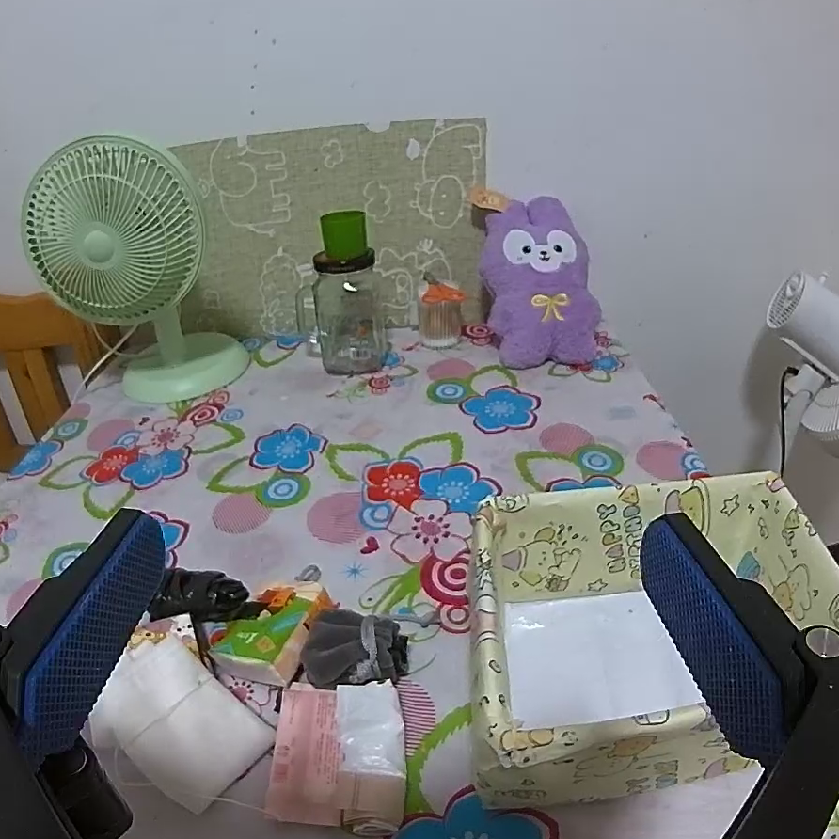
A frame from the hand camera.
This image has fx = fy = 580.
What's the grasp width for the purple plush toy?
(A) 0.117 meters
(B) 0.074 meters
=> (A)
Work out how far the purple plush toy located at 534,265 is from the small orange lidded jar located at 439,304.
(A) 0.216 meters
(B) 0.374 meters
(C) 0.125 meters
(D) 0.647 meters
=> (C)
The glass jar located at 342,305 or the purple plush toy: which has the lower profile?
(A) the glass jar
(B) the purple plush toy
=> (A)
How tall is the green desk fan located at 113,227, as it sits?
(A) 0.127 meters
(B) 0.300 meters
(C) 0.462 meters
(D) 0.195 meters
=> (B)
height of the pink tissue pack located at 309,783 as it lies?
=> 0.015 meters
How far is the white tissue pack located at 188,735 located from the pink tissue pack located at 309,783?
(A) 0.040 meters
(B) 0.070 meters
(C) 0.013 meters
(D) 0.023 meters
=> (B)
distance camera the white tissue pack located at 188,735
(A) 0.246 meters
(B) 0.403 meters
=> (A)
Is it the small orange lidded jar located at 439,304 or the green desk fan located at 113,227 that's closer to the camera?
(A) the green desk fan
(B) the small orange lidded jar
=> (A)
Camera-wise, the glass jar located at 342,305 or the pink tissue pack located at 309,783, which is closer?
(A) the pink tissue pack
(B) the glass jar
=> (A)
